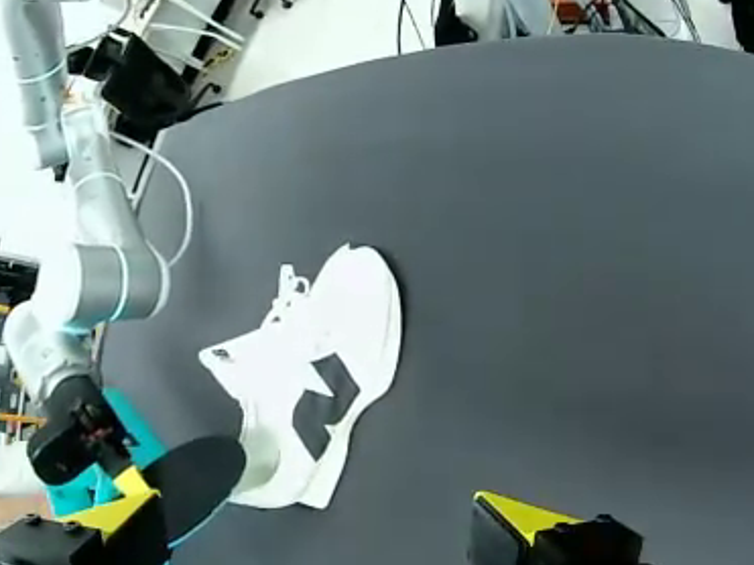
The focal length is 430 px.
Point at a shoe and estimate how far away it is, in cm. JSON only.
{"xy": [303, 377], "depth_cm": 39.4}
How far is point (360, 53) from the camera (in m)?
1.740
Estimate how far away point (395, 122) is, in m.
0.476
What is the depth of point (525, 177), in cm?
35.4
